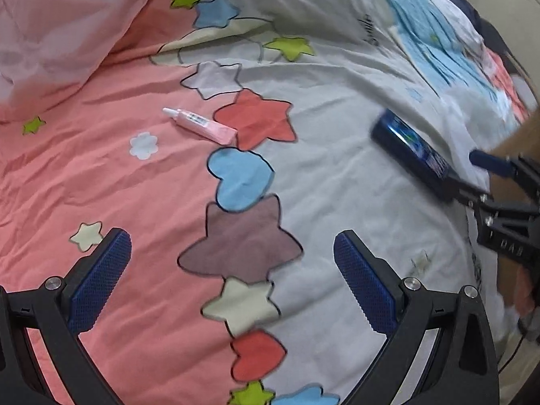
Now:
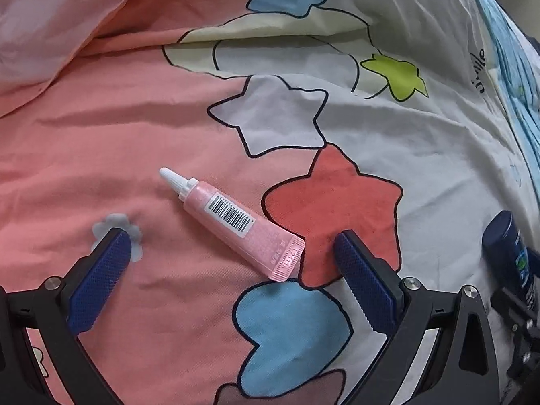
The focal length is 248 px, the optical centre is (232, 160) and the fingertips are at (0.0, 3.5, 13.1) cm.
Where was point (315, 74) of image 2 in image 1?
[236, 57]
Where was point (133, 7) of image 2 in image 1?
[128, 33]
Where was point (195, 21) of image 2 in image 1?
[165, 38]
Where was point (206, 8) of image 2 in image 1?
[170, 30]
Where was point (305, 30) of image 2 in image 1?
[228, 33]
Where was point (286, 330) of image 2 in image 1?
[236, 170]
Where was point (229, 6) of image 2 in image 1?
[183, 27]
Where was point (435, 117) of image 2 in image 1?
[314, 64]
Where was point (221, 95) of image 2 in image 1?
[186, 75]
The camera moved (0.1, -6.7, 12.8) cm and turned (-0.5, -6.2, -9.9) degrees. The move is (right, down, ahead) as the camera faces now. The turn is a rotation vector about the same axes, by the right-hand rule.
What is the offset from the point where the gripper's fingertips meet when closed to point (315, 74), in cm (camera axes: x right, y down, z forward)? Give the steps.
In image 1: (236, 57)
Lens distortion: too large to triangulate
Estimated depth ≈ 15.3 cm
Right of the camera ≈ 5.6 cm
Down from the camera ≈ -5.8 cm
Offset = (right, down, depth) - fingertips = (5.6, -5.8, 15.3) - (0.0, 3.5, 13.1) = (5.6, -9.3, 2.2) cm
Would closing now pinch that exact spot? no
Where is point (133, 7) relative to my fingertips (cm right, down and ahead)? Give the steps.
In image 1: (128, 33)
Lens distortion: large, but it mostly cancels out here
Without the rotation = (128, 33) rotated by (0.5, 6.2, 9.9) degrees = (180, 21)
Parallax in x = 180 - 133 = 47 px
Pixels from centre = 180 - 232 = -52 px
Depth = (focal length · move right - pixels from centre · move ahead) / parallax = (248 · 0.1 - (-52) · 12.8) / 47 = (24.8 - (-665.6)) / 47 = 690.4 / 47 = 14.7 cm
Right of the camera ≈ -7.3 cm
Down from the camera ≈ -11.4 cm
Offset = (right, down, depth) - fingertips = (-7.3, -11.4, 14.7) - (0.0, 3.5, 13.1) = (-7.3, -14.9, 1.6) cm
Would closing now pinch that exact spot? no
